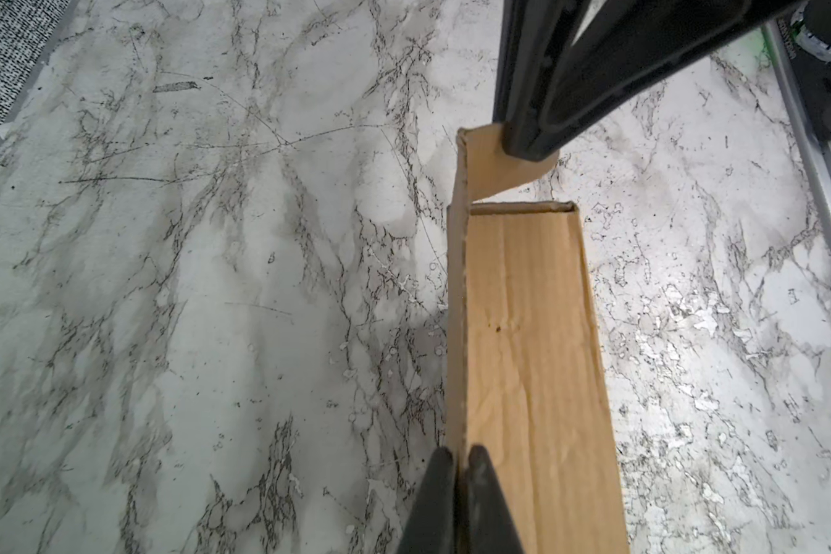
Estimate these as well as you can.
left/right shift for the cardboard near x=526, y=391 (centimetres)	2.2 to the right
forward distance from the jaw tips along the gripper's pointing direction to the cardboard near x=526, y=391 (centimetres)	2.7
